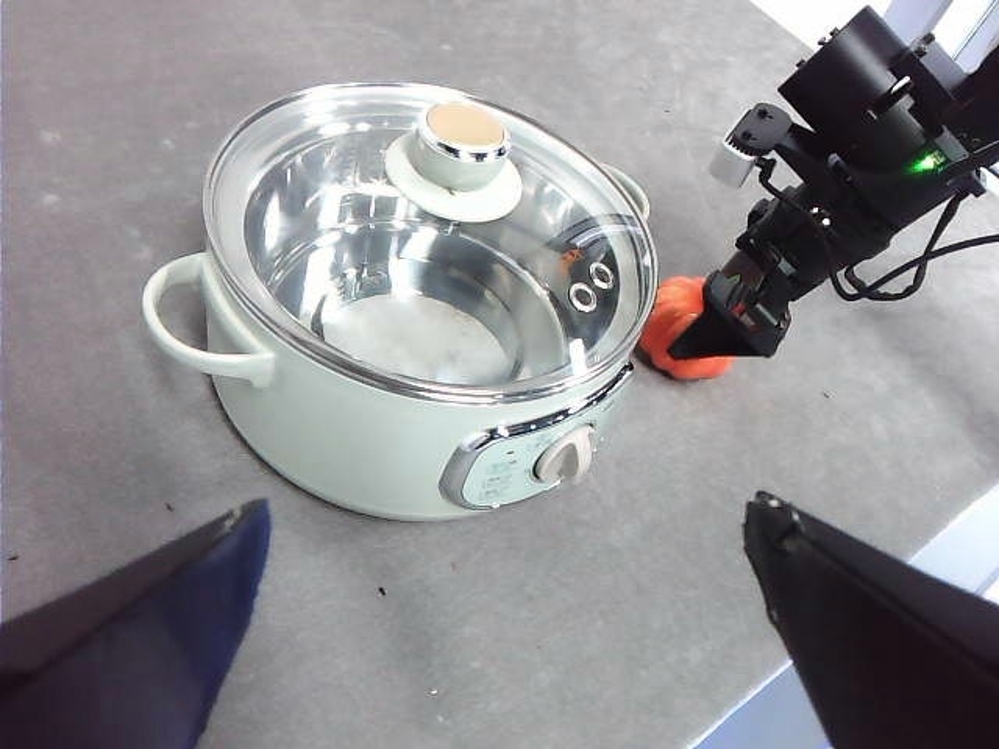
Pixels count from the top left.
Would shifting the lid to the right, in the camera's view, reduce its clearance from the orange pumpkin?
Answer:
Yes.
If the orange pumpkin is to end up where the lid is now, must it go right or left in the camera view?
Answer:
Left.
